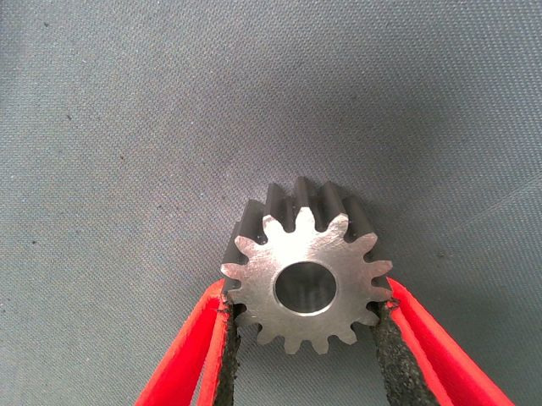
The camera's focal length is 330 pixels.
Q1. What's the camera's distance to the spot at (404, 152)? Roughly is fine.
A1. approximately 90 mm

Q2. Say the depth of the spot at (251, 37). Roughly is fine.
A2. approximately 82 mm

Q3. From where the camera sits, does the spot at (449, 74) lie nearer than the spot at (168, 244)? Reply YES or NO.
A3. YES

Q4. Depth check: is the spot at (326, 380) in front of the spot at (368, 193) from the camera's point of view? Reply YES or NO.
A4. NO

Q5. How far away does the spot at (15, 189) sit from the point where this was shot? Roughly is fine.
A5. approximately 99 mm

